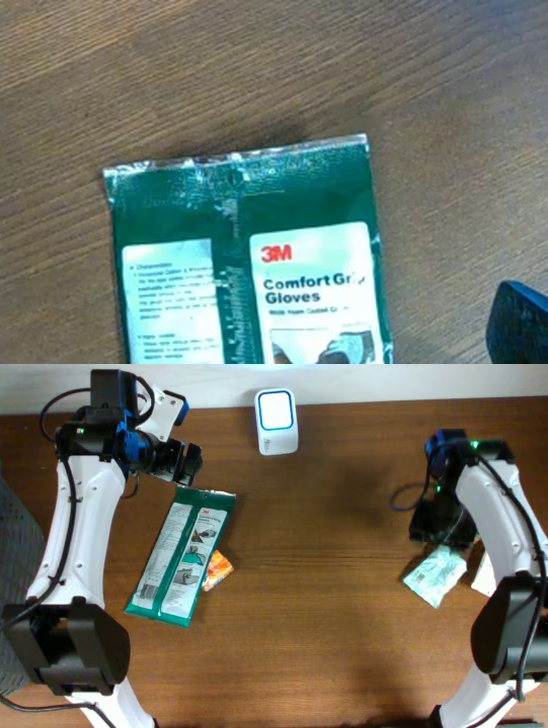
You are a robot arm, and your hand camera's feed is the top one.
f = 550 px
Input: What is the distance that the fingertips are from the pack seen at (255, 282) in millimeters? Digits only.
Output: 190
